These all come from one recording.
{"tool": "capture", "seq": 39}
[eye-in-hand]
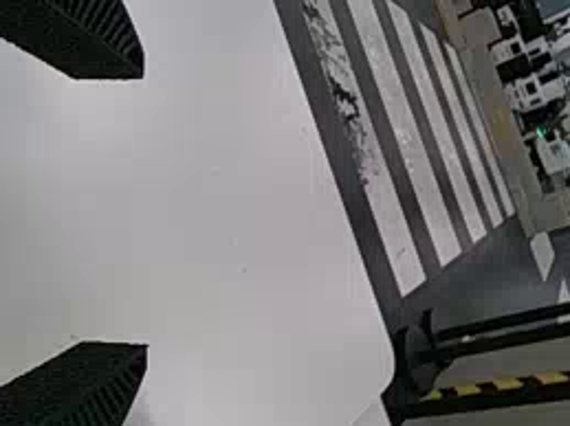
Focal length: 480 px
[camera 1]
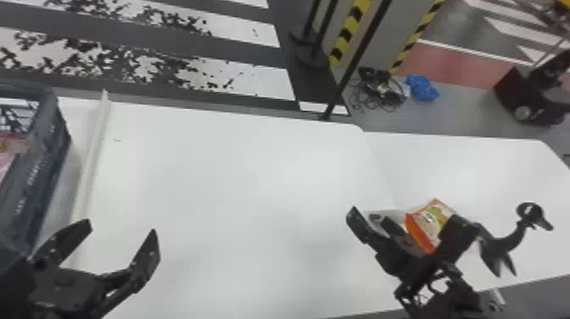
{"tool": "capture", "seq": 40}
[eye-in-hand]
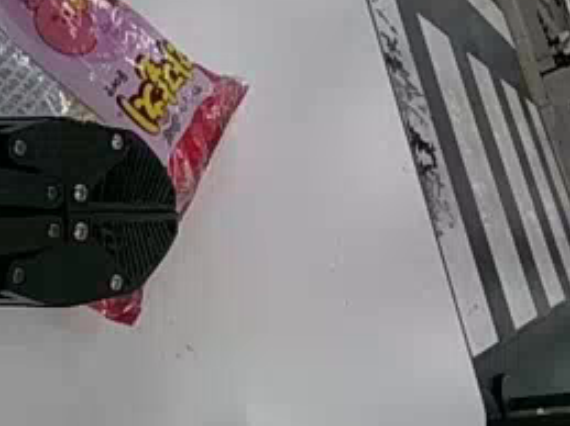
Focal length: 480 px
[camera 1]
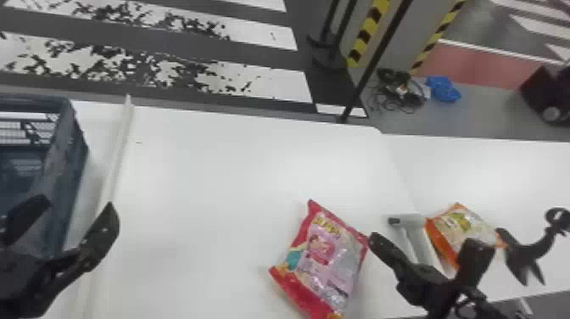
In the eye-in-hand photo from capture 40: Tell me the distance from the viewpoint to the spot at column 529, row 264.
approx. 3.42 metres
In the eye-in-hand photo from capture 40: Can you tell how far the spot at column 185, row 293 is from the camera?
approx. 0.30 metres
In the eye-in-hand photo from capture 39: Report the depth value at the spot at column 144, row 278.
approx. 0.34 metres
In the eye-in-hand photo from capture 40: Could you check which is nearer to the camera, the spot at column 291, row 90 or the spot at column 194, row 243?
the spot at column 194, row 243
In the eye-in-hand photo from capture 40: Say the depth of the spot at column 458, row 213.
approx. 2.72 metres
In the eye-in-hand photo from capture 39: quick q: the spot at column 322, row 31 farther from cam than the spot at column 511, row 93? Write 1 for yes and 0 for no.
0
